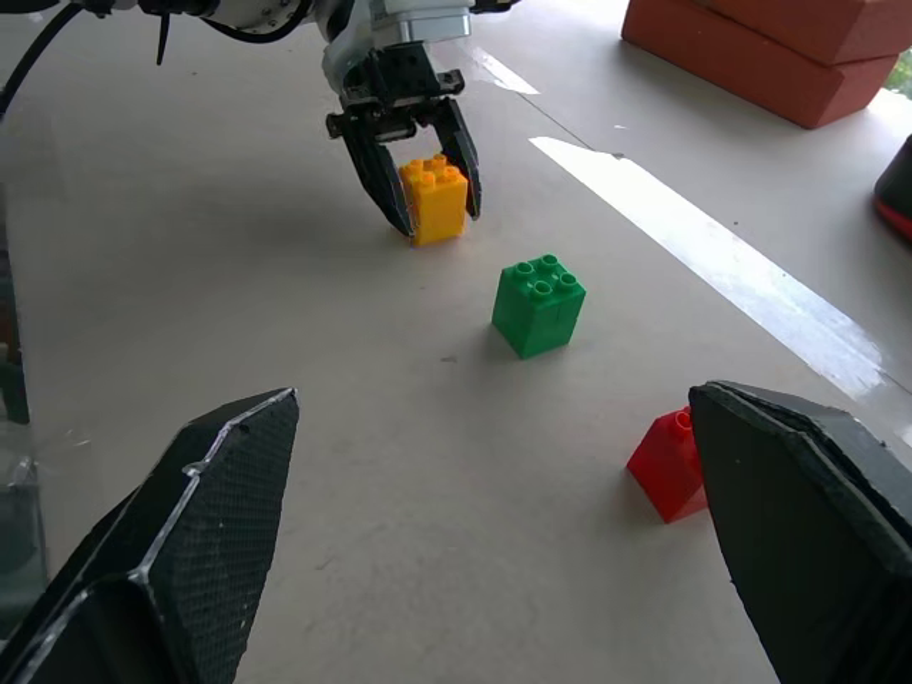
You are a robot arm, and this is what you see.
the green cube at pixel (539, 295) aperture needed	50 mm.
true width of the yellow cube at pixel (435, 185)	33 mm.
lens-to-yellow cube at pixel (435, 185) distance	316 mm.
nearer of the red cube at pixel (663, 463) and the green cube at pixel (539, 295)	The red cube.
